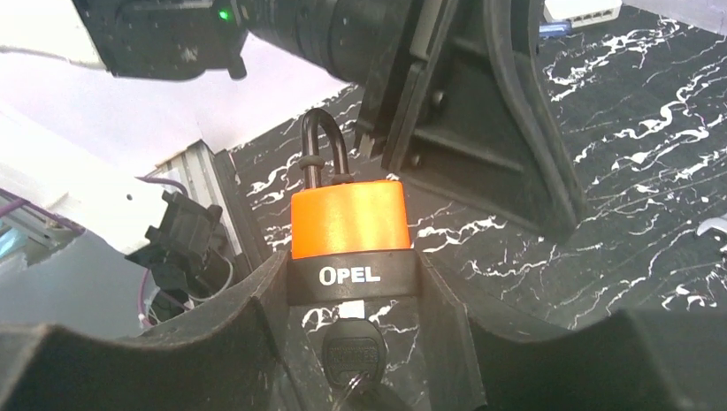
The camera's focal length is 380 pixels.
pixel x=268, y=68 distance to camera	68.1 cm
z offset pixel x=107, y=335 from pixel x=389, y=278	38.4 cm
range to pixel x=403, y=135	16.4 cm
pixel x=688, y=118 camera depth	47.5 cm
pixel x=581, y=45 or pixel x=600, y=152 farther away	Pixel x=581, y=45
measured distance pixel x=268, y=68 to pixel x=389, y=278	64.2 cm
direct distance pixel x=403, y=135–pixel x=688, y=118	50.2 cm
